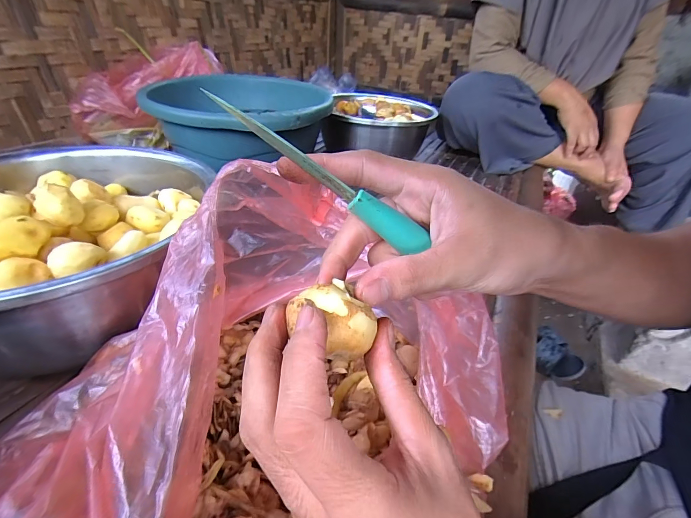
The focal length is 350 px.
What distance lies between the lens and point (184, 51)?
2.435 feet

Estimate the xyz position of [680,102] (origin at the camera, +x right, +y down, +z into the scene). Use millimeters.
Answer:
(817, -381, 842)

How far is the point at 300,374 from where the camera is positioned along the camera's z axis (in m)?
0.117

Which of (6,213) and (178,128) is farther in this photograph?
(178,128)

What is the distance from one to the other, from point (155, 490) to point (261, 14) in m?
1.286

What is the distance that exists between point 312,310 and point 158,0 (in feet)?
3.257

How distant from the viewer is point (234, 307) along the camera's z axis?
31.0 cm

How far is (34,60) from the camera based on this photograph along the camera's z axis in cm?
62.5

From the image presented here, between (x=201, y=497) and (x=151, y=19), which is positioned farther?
(x=151, y=19)

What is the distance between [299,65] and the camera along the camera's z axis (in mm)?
1299

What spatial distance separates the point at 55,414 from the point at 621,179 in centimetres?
109.5

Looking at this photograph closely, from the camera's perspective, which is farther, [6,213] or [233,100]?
[233,100]

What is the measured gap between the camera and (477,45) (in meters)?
0.850

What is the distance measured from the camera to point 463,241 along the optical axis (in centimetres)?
17.4

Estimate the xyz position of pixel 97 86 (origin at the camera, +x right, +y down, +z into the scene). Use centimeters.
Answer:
(-47.3, -32.9, 65.9)

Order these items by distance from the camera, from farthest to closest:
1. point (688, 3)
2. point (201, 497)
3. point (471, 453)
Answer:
1. point (688, 3)
2. point (471, 453)
3. point (201, 497)

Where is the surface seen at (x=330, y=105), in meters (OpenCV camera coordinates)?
(-0.028, -0.281, 0.634)

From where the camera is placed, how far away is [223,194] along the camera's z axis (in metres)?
0.251

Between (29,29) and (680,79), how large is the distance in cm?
189.6

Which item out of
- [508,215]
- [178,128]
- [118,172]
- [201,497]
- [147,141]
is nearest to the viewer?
[508,215]

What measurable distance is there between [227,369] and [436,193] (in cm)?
22.4

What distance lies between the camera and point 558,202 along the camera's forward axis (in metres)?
1.483

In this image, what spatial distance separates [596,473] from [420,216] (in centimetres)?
31.0
